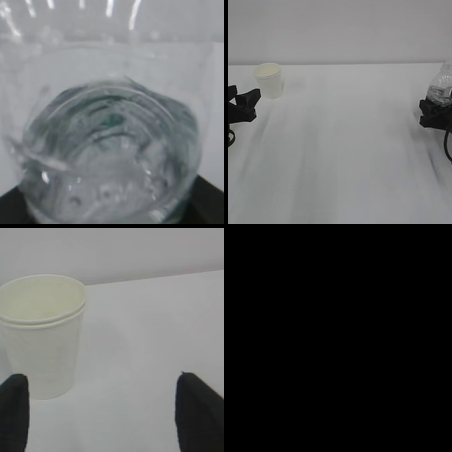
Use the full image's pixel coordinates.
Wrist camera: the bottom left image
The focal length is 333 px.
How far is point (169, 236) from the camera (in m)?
0.48
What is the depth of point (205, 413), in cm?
9.3
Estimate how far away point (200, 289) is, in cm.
46.7
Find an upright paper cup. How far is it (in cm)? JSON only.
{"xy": [39, 337], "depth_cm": 24.3}
